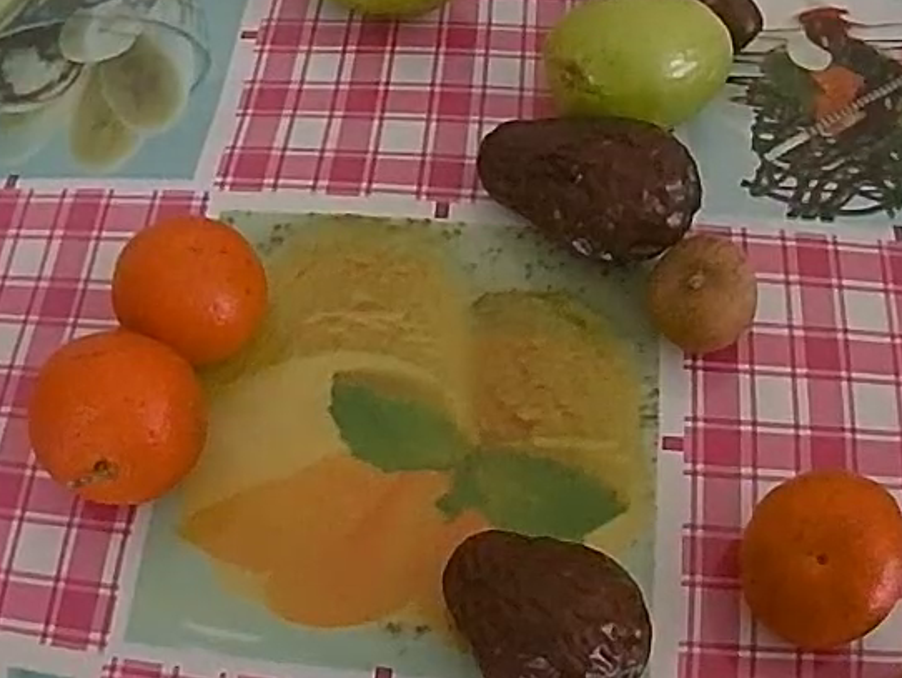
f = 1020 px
Edge to edge, the small orange fruit at x=118, y=408 spans 3.8 centimeters.
The distance between the lens and the small orange fruit at x=118, y=408 is 21.0 centimeters.
